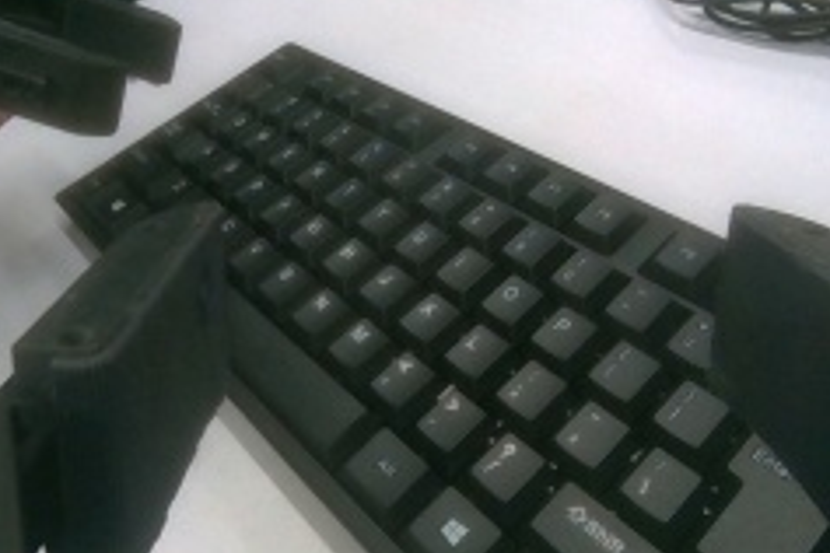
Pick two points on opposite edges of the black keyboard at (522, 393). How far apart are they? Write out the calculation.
Physical span ≈ 12.6 cm
Edges: (360, 538), (706, 231)
Span in pixels = √((706 - 360)² + (538 - 231)²) = 463 px
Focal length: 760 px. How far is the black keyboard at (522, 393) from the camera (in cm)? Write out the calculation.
Depth = focal length × physical span / span in pixels = 760 × 12.6 / 463 = 20.7 cm
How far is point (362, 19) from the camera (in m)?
0.401
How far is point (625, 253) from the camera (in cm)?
22.0
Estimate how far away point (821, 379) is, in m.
0.081
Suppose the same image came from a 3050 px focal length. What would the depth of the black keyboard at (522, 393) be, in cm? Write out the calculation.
Depth = focal length × physical span / span in pixels = 3050 × 12.6 / 463 = 83.0 cm
